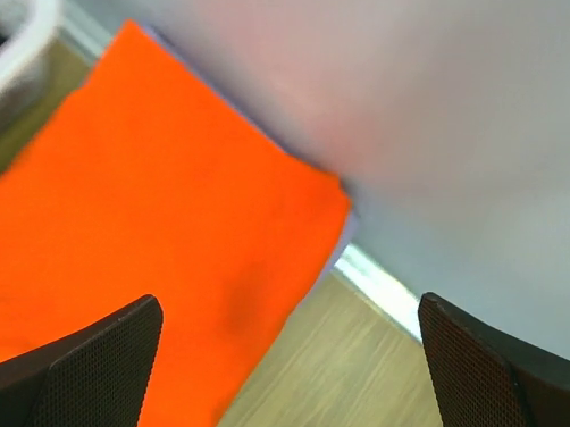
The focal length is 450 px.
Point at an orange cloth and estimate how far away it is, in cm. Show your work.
Position in the image: (147, 190)
Endpoints: (16, 164), (275, 337)
Span in the image = √((275 − 16)² + (337 − 164)²) = 311 px
True span ≈ 19.7 cm
Depth = focal length × true span ÷ span in the image = 450 × 19.7 ÷ 311 = 28.5 cm
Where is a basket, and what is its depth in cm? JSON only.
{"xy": [23, 0], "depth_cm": 25.6}
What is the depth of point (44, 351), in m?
0.099
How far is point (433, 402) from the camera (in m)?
0.360
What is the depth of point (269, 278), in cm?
30.2
